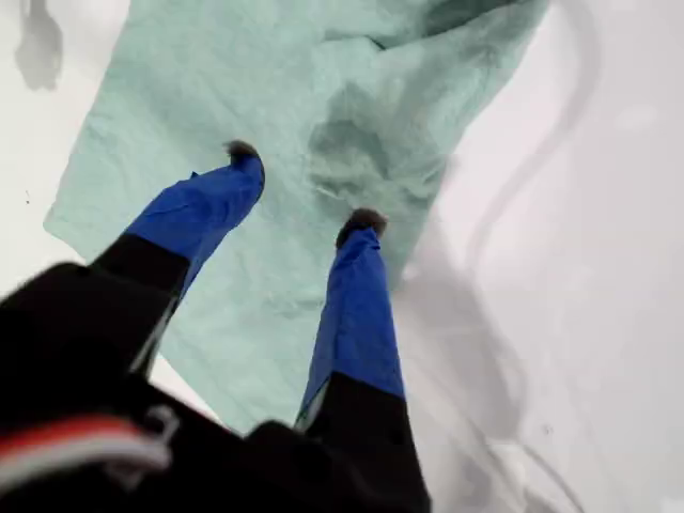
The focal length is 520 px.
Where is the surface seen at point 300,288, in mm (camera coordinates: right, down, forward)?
(-23, 19, 316)

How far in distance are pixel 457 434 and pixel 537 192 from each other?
147 millimetres

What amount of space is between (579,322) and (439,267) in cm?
7.5

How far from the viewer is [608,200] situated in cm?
24.8

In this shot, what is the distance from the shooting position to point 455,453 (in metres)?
0.311

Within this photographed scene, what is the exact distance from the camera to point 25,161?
39.7 cm

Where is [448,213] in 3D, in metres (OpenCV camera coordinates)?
(0.059, -0.023, 0.281)

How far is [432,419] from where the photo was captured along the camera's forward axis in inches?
12.30

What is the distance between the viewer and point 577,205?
254 millimetres

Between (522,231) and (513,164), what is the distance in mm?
34

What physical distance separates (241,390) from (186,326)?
0.194 ft

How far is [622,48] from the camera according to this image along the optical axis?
9.14 inches

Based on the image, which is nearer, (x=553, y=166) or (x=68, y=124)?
(x=553, y=166)

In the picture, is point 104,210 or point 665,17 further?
point 104,210

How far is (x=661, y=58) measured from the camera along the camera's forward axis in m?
0.227

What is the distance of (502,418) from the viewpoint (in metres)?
0.294
